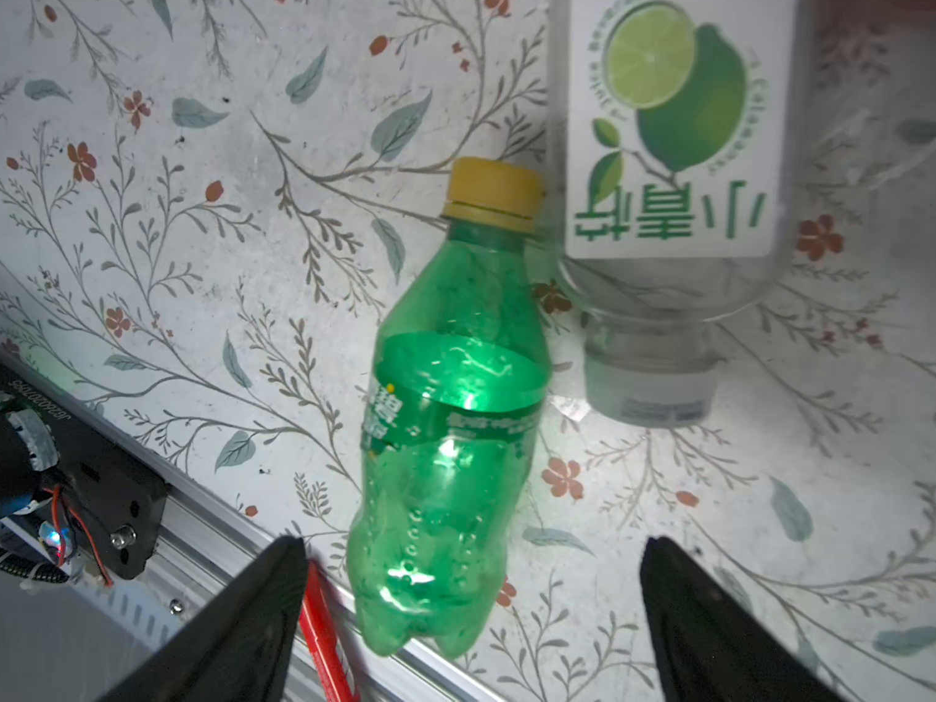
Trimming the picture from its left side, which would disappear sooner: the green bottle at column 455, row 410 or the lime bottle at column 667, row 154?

the green bottle

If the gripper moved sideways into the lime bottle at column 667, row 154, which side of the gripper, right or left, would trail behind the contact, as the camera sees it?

left

